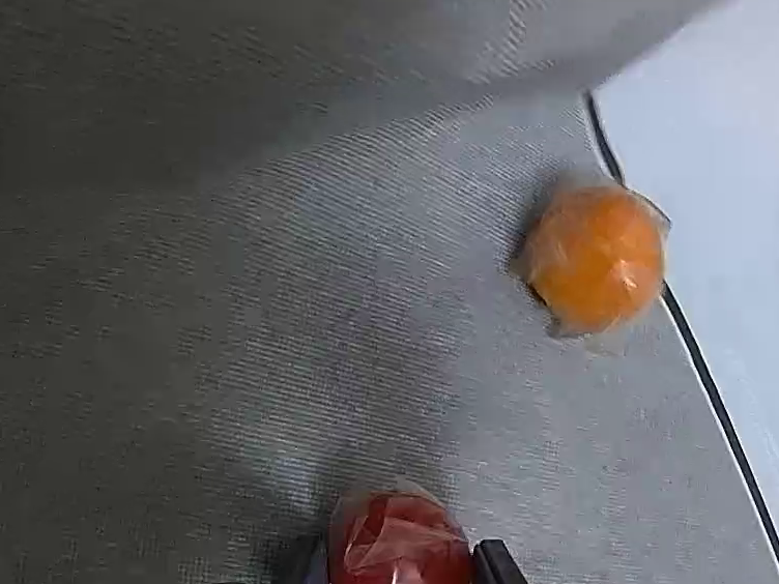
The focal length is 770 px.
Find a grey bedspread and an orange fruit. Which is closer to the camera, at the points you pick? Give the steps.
Grey bedspread: at (32, 342), depth: about 14.5 cm
Orange fruit: at (594, 259), depth: about 19.8 cm
Depths: 14.5 < 19.8
Closer: grey bedspread
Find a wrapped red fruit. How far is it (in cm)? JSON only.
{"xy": [399, 558], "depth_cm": 14.9}
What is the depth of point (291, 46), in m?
0.09
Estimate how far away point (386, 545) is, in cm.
15.0
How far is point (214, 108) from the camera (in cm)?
9.9
